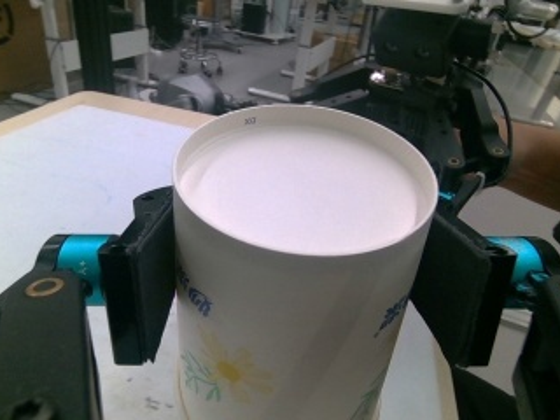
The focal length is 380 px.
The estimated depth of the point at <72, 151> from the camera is 43.6 cm.
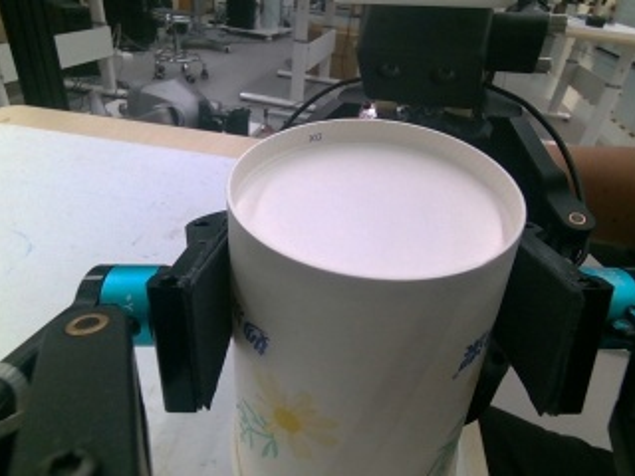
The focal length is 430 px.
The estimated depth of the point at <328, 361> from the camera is 7.3 cm.
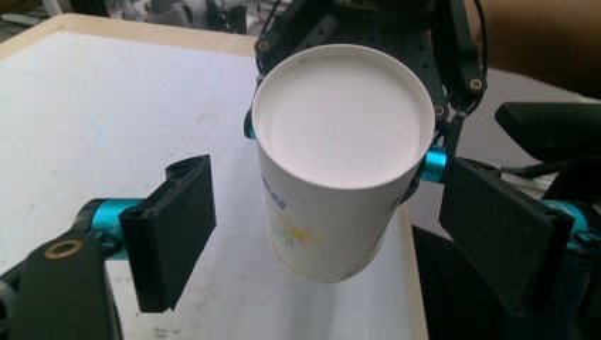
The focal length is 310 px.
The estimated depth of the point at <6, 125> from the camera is 31.3 cm.
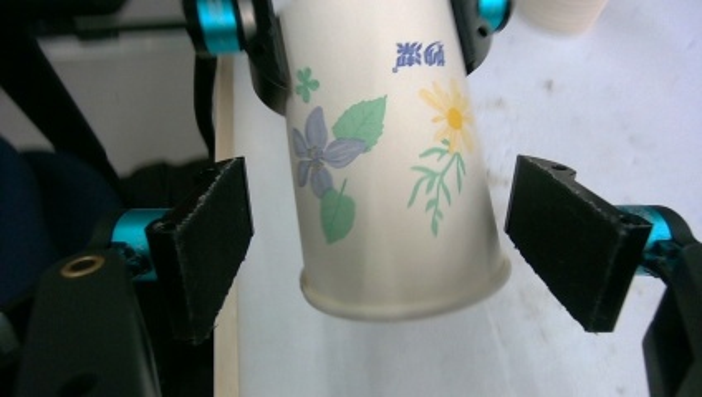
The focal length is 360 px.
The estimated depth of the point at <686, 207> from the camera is 23.7 cm.
